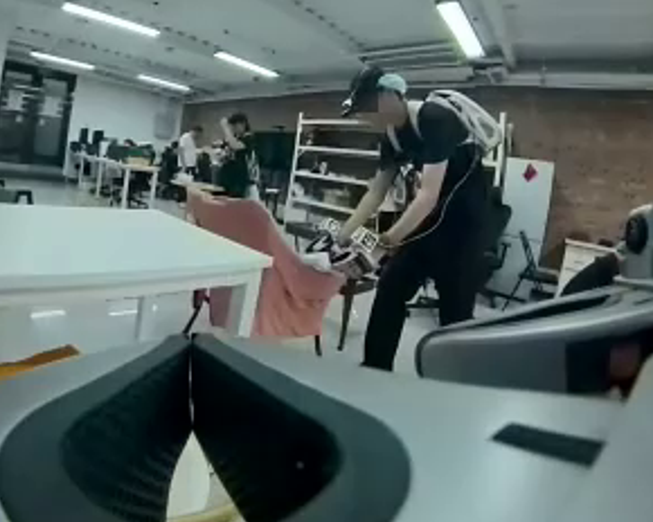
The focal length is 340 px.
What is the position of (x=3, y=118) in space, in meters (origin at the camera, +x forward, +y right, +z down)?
(2.979, -4.414, -1.856)

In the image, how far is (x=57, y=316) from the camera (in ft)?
4.80

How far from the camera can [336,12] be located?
3.30 m

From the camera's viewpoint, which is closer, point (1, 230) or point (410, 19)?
point (1, 230)

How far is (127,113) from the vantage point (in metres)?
4.30

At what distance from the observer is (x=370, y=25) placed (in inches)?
141.77

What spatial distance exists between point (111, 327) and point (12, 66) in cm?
453.9

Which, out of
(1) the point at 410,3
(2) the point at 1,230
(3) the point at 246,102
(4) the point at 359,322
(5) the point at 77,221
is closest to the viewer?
(2) the point at 1,230

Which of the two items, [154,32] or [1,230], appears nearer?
[1,230]

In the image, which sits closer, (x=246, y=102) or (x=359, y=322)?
(x=359, y=322)

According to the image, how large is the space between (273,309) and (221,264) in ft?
2.35

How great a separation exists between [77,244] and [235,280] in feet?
1.27

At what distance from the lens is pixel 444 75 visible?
14.168 ft

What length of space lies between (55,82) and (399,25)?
15.999 feet

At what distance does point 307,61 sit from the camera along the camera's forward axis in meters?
4.61

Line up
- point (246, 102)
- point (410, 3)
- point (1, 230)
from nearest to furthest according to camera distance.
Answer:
point (1, 230) → point (410, 3) → point (246, 102)

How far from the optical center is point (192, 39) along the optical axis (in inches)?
151.61

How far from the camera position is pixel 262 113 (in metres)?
5.09

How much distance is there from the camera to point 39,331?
4.217 ft

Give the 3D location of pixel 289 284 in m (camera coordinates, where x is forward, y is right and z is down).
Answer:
(1.419, -0.145, 0.097)

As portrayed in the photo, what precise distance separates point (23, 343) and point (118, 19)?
11.225ft

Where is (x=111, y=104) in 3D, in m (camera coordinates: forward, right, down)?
(4.054, -3.160, -2.345)

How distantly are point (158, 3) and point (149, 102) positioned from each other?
1982mm
